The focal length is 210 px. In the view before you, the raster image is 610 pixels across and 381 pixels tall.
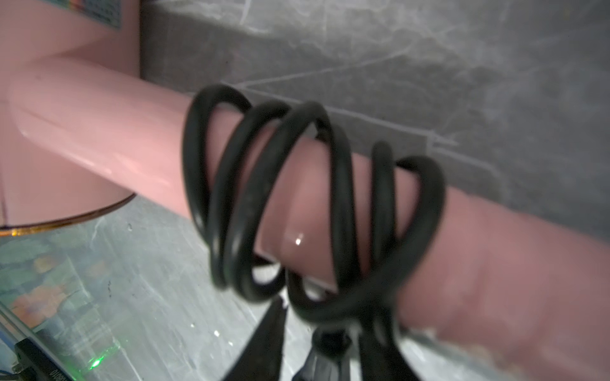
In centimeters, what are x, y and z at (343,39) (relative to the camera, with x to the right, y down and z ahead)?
(1.1, -4.9, 7.8)

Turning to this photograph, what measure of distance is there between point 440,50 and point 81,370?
41.5 cm

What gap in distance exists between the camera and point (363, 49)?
2.99 inches

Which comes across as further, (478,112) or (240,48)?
(240,48)

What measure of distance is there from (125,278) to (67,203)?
0.370 ft

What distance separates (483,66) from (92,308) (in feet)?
1.06

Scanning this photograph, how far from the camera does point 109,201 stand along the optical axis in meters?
0.10

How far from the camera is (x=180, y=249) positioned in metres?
0.14

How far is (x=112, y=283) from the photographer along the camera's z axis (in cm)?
17.5

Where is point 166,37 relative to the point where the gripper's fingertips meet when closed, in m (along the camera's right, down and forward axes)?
(-0.074, -0.119, 0.010)

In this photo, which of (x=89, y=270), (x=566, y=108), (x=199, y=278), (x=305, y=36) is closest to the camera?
(x=566, y=108)

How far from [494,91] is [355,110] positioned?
0.04 metres

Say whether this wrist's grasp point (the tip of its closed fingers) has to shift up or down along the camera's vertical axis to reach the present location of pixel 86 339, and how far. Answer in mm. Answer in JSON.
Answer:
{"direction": "down", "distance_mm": 95}

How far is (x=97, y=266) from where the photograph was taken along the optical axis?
0.18 meters

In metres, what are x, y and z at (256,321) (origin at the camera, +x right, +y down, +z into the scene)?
(-0.034, 0.073, 0.123)

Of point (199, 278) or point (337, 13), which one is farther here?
point (199, 278)

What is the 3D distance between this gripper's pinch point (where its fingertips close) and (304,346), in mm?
36

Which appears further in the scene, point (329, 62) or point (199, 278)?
point (199, 278)

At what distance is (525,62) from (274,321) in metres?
0.11

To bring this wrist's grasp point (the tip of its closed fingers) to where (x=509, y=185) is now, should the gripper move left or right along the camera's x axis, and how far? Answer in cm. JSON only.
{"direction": "right", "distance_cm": 6.2}

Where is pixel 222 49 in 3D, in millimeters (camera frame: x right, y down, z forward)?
(-41, -57, 96)

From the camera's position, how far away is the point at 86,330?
0.21 meters

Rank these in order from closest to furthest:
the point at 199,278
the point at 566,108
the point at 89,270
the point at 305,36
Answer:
the point at 566,108, the point at 305,36, the point at 199,278, the point at 89,270

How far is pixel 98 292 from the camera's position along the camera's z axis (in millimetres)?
188

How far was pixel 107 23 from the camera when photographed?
0.09 metres

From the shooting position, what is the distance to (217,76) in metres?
0.10
